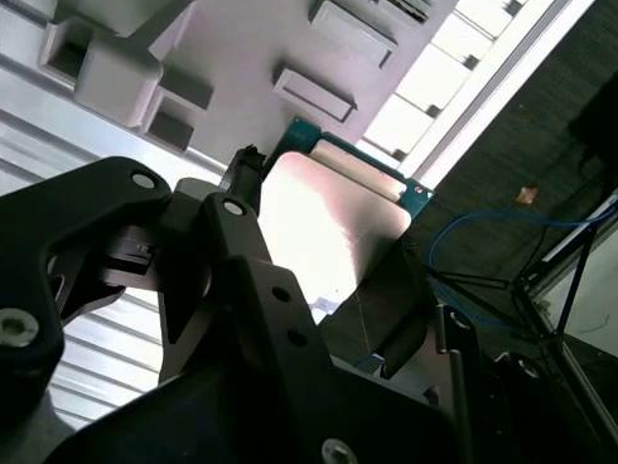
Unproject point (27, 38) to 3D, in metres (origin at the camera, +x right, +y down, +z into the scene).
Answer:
(-0.186, -0.128, 0.320)

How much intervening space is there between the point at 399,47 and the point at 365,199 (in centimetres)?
19.6

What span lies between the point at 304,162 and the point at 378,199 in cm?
2.7

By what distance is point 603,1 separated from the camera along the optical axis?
44.18 inches

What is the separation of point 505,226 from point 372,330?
134.3cm

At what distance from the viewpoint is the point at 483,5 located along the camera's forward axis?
1.072 ft

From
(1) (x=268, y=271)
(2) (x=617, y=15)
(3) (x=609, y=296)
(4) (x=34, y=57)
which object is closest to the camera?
(1) (x=268, y=271)

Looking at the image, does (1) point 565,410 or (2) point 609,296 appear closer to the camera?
(1) point 565,410

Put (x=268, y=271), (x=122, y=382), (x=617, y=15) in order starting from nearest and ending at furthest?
(x=268, y=271)
(x=122, y=382)
(x=617, y=15)

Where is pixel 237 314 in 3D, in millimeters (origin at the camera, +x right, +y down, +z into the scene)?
(-13, 15, 89)

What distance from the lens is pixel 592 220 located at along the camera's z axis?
113.2 centimetres

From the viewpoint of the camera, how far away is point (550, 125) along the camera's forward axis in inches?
49.06

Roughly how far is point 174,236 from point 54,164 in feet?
1.053

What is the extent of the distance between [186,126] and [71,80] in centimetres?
7.8

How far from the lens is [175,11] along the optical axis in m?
0.273

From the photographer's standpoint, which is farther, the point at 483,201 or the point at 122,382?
the point at 483,201

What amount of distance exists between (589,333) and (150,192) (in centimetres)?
163.0

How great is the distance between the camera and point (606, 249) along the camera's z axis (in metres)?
1.292

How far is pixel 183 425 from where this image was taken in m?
0.067

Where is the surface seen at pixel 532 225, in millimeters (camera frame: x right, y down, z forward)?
(606, -18, 1396)

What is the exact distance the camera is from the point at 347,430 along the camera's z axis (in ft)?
0.236

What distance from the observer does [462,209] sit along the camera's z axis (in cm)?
136.7

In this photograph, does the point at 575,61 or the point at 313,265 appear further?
the point at 575,61
